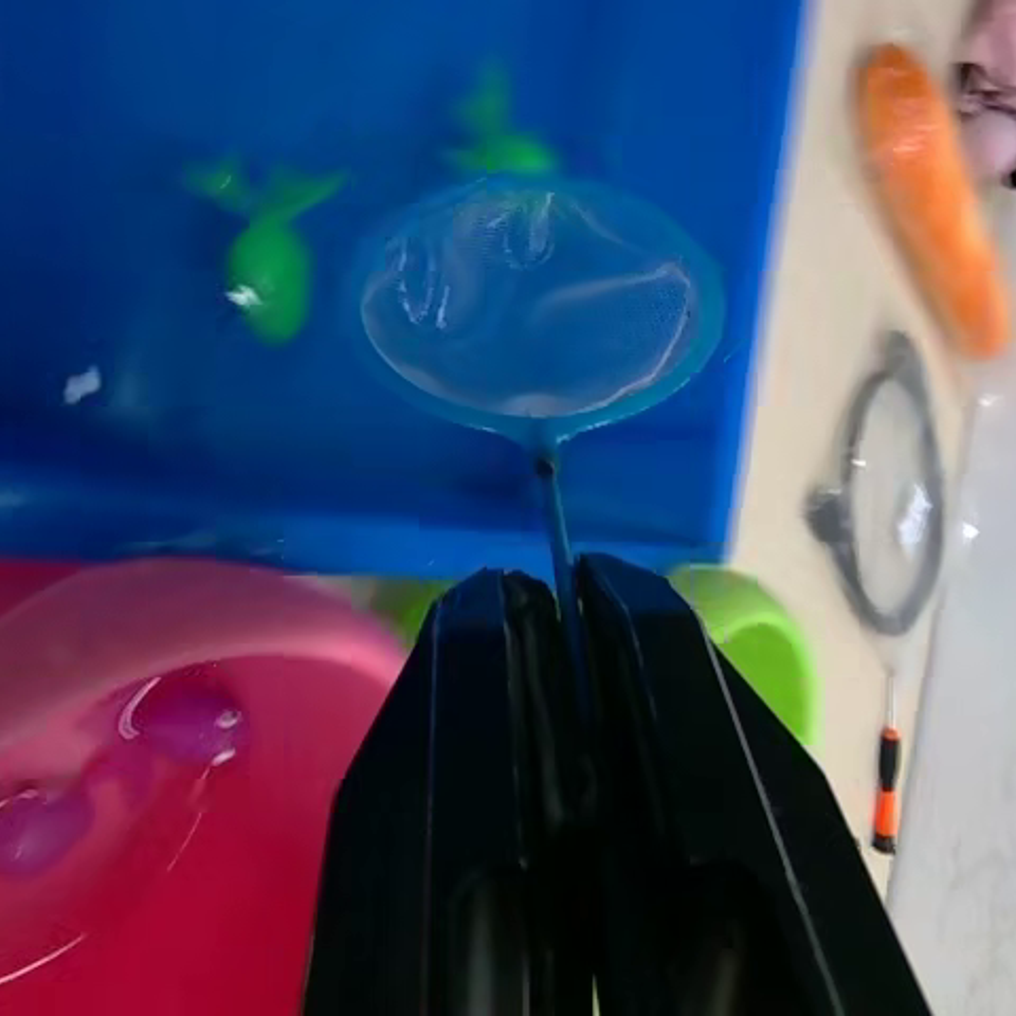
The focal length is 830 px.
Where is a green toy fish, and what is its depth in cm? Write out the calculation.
Position in the image: (267, 265)
Opposite edges: (250, 326), (266, 183)
Size in pixels = √((266 − 250)² + (326 − 183)²) = 144 px
Actual size ≈ 3.2 cm
Depth = focal length × actual size / size in pixels = 830 × 3.2 / 144 = 18.4 cm
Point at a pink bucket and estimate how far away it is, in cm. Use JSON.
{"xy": [174, 862], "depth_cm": 17.8}
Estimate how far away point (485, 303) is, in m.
0.172
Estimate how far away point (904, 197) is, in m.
0.448
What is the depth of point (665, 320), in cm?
16.9
